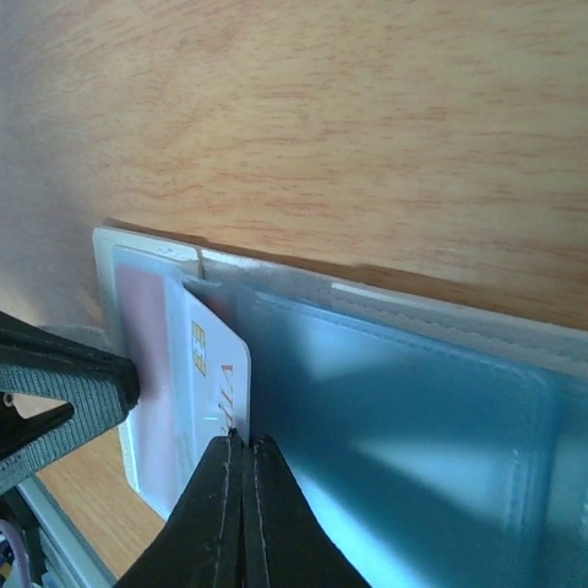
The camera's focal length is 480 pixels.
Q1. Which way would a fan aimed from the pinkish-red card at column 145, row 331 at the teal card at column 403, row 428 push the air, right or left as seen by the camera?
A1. right

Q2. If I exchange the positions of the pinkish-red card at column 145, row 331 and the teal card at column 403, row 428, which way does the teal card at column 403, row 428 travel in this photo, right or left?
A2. left

